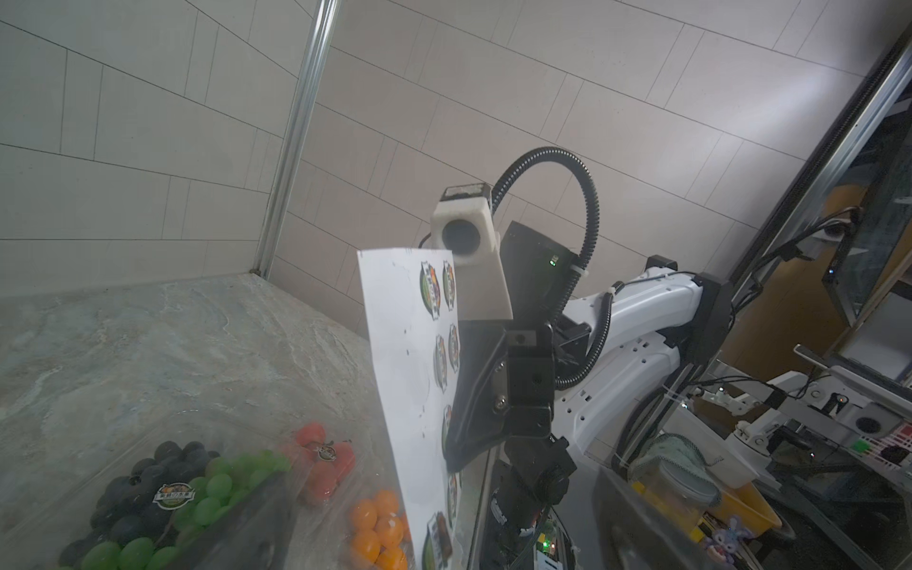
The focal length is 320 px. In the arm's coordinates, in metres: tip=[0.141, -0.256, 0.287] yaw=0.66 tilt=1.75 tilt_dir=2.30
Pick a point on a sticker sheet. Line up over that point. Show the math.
Sticker sheet: at (406, 278)
Going straight down, the gripper lands at: (421, 524)
Offset right in the image ~ -0.031 m
Offset up in the image ~ 0.022 m
Image right, in the arm's axes = (cos(yaw), sin(yaw)) = (cos(0.66), sin(0.66)) = (0.790, 0.613)
Image up, in the arm's axes = (-sin(yaw), cos(yaw)) = (-0.613, 0.790)
Move = offset right * image right + offset up * image up = -0.031 * (0.790, 0.613) + 0.022 * (-0.613, 0.790) = (-0.038, -0.002) m
New position = tip + move = (0.141, -0.256) + (-0.038, -0.002) = (0.103, -0.258) m
Distance to move = sqrt((-0.038)**2 + (-0.002)**2) = 0.038 m
Already lined up (within 0.02 m)? 0.038 >= 0.02, so no
